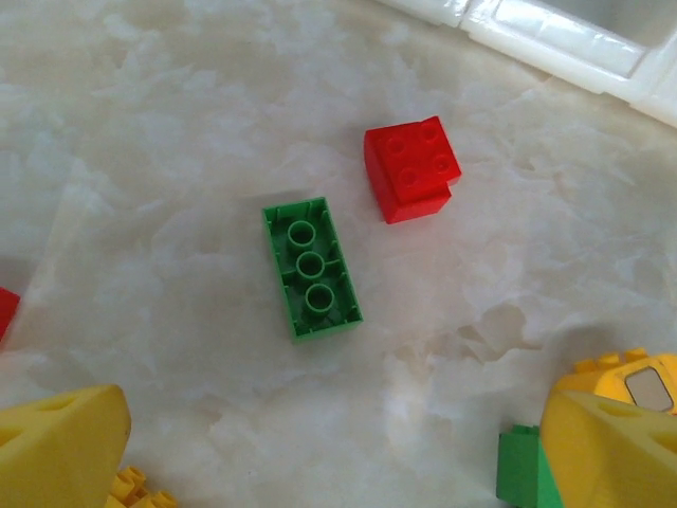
quick one: does the green brick at (310,268) move right or left to get to the red brick at (413,167)? Answer: Right.
To reach the green brick at (310,268) in this image, which way should the red brick at (413,167) go vertically? Answer: Down.
